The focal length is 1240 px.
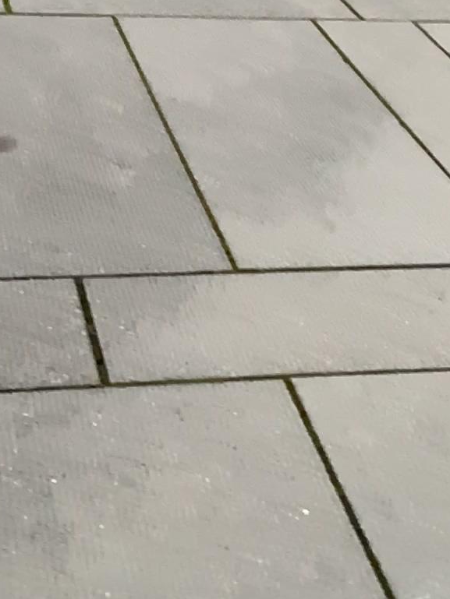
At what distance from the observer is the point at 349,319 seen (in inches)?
110

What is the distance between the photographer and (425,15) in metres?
4.56

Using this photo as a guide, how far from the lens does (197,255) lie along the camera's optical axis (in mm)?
2936

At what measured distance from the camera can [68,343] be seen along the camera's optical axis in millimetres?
2578

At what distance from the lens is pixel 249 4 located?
14.6 ft

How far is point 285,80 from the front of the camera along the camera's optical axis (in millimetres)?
3892

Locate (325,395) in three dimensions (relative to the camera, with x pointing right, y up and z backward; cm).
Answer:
(20, -19, -254)

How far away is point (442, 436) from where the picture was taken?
2.47 m

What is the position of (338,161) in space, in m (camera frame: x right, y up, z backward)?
(0.31, 0.38, -3.44)

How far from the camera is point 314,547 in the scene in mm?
2171

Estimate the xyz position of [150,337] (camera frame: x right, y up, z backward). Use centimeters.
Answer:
(-16, -8, -264)

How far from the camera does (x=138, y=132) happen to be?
3439 mm
